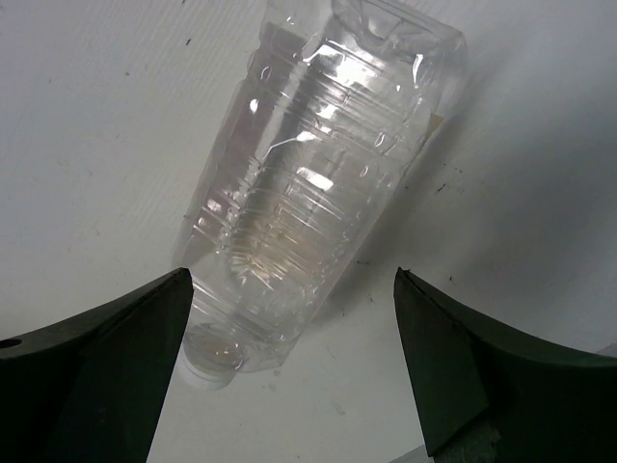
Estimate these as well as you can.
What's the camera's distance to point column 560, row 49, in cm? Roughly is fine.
18 cm.
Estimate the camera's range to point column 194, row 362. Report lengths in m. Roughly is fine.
0.23 m.
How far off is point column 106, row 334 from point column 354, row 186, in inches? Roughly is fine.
6 in.
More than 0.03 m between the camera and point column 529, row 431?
Yep.
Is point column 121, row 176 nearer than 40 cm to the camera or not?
Yep.
